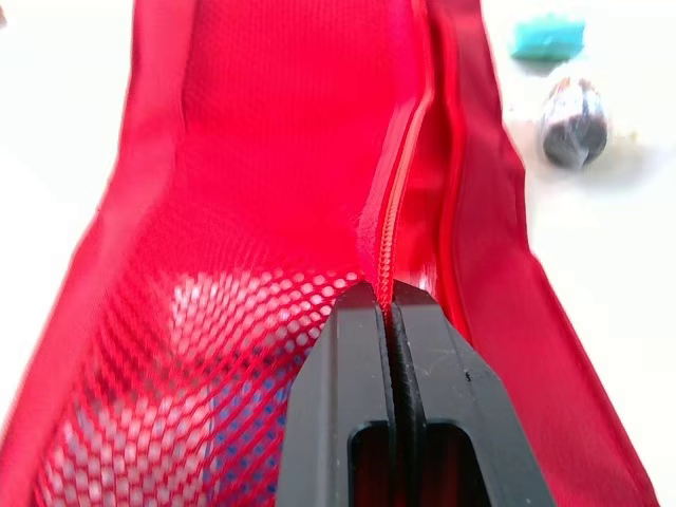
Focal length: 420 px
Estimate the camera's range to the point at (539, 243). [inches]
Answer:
I'd estimate 7.1 in.
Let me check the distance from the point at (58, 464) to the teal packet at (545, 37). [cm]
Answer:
About 30.8 cm.
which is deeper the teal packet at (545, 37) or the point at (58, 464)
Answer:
Farther: the teal packet at (545, 37)
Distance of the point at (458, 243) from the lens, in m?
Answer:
About 0.148 m from the camera.
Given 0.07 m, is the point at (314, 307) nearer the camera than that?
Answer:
Nope
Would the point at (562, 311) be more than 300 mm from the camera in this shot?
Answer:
Nope
